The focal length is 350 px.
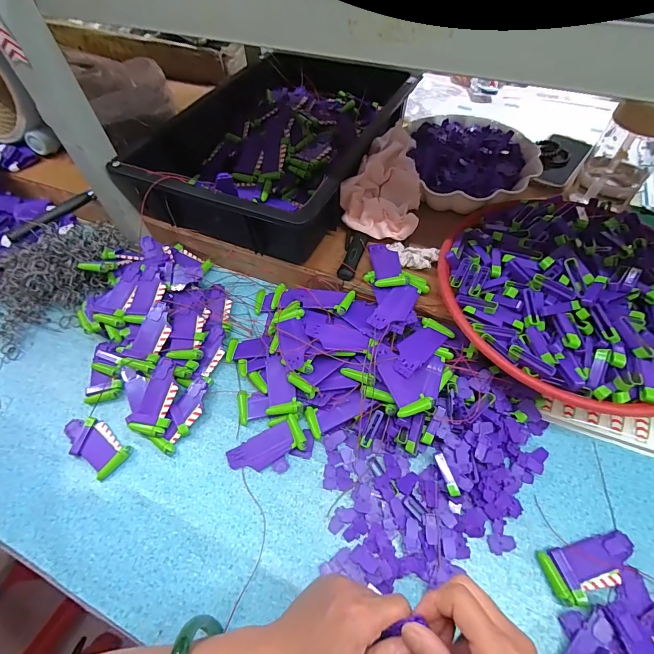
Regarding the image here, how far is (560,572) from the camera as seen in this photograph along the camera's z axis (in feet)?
1.092

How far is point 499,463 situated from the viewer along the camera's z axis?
0.377 metres

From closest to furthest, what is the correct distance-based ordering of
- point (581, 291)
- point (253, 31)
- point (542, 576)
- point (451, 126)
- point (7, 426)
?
point (542, 576) → point (581, 291) → point (7, 426) → point (451, 126) → point (253, 31)

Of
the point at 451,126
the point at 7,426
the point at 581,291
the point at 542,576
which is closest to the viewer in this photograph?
the point at 542,576

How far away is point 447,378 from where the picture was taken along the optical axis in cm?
40.6

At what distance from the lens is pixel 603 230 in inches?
17.52

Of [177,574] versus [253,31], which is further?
[253,31]

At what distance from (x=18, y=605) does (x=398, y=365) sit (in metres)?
1.344

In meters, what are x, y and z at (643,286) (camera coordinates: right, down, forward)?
(0.352, -0.045, 0.394)

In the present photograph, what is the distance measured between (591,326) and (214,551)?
46.1cm

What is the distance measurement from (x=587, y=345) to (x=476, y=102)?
0.785 meters

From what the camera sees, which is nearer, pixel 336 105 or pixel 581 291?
pixel 581 291

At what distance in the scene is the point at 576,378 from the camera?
354 millimetres

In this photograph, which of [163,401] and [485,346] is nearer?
[485,346]

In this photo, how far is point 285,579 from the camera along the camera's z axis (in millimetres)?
346

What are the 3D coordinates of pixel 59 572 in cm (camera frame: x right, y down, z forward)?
(-26.9, 24.6, 35.5)

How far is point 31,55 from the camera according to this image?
1.199 feet

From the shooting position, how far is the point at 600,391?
0.341 metres

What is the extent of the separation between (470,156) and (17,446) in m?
0.709

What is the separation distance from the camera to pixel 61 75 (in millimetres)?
395

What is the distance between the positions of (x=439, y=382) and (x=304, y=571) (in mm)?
238

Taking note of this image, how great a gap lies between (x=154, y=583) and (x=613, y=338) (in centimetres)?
52.3

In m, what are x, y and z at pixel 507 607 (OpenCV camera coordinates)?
(0.167, 0.260, 0.328)
